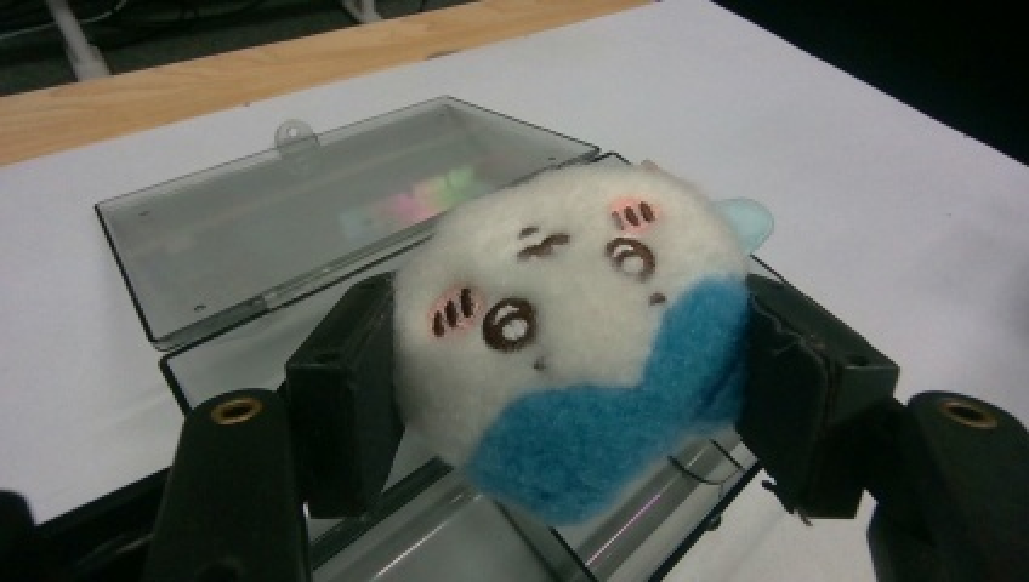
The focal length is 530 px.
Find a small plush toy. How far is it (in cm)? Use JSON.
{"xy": [569, 311], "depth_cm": 7.0}
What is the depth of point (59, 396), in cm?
17.5
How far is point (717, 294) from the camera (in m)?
0.073
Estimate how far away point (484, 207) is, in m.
0.080
